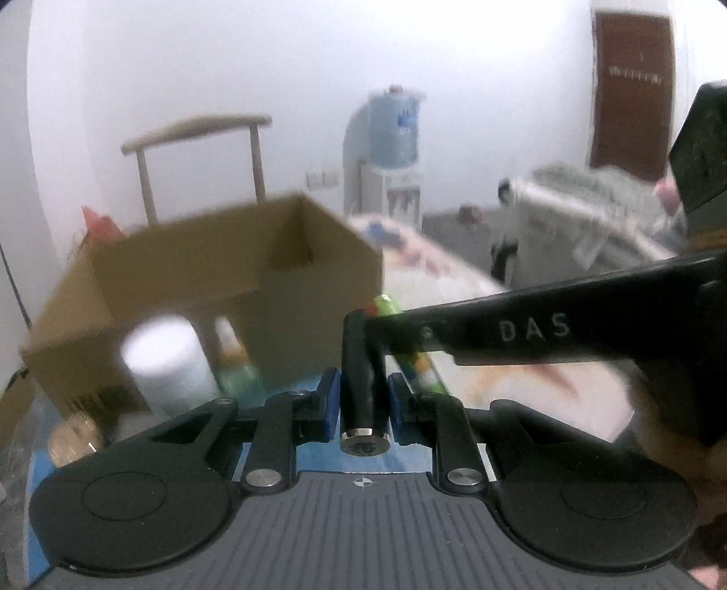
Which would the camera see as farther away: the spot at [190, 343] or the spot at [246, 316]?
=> The spot at [246, 316].
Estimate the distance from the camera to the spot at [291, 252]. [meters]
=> Around 0.453 metres.
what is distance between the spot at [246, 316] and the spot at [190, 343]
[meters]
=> Around 0.060 metres.
